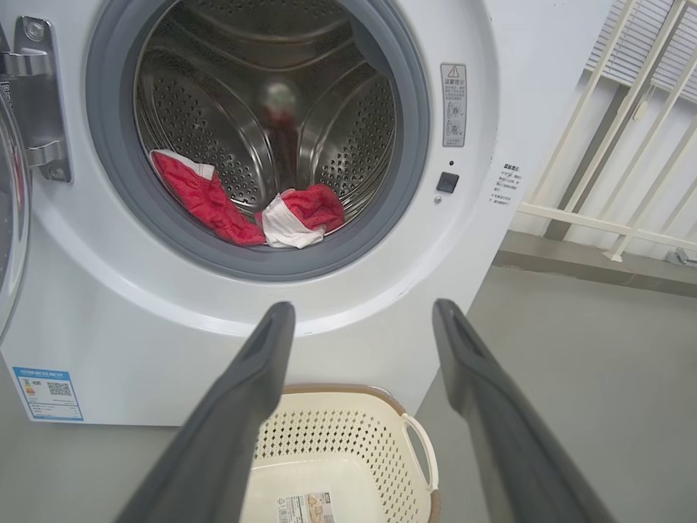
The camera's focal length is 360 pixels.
Q: Looking at this photo, what's the depth of the drum @ (275, 95) (m)?
A: Approximately 0.607 metres.
Q: The surface at (191, 237) vs the surface at (75, 22): how much deeper into the scene is the first (m)?
A: Just about 0.124 metres.
Q: What's the camera's distance to the surface at (422, 335) (m)?
A: 0.518 metres, roughly.
Q: For the log: distance between the surface at (191, 237) and the drum @ (275, 95) (m)?
A: About 0.329 metres apart.
Q: Depth reading at the surface at (84, 321) (m)?
A: Estimated at 0.425 metres.
Q: Is the surface at (563, 59) less than 0.52 metres out from the lens? Yes or no?
A: Yes
Q: Camera-to-surface at (449, 178) range (m)?
A: Depth: 0.412 metres.
